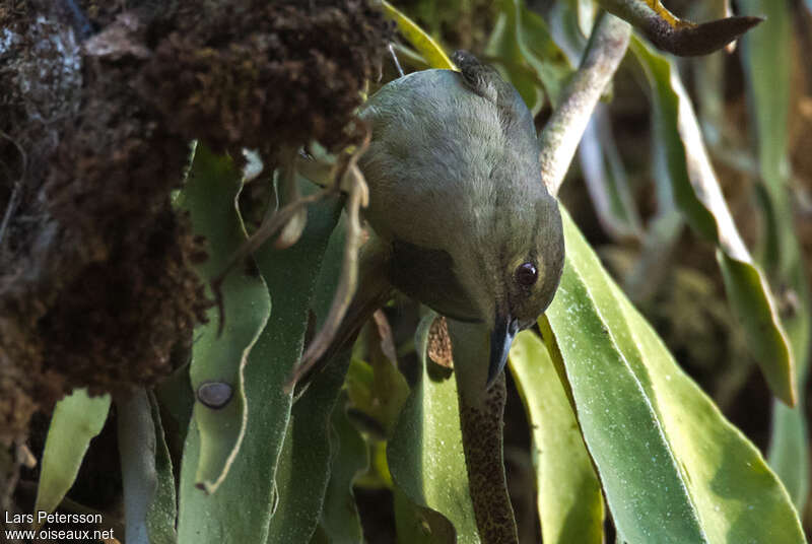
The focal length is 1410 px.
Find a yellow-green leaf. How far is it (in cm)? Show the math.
Location: (68, 445)
Opposite edges: (37, 524), (86, 392)
Apparent size = √((86 - 37)² + (524 - 392)²) = 141 px
Physical size ≈ 2.6 cm
Distance from the camera = focal length × physical size / apparent size = 1410 × 2.6 / 141 = 26.0 cm
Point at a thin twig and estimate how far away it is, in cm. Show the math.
Location: (346, 269)
Opposite edges: (289, 391), (368, 135)
Apparent size = √((368 - 289)² + (391 - 135)²) = 268 px
Physical size ≈ 4.2 cm
Distance from the camera = focal length × physical size / apparent size = 1410 × 4.2 / 268 = 22.1 cm
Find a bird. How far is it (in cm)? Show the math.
Location: (457, 206)
Opposite edges: (438, 69), (487, 386)
Apparent size = √((487 - 438)² + (386 - 69)²) = 321 px
Physical size ≈ 6.3 cm
Distance from the camera = focal length × physical size / apparent size = 1410 × 6.3 / 321 = 27.7 cm
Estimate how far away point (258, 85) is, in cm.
22.0
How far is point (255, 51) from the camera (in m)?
0.22
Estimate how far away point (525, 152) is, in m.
0.28
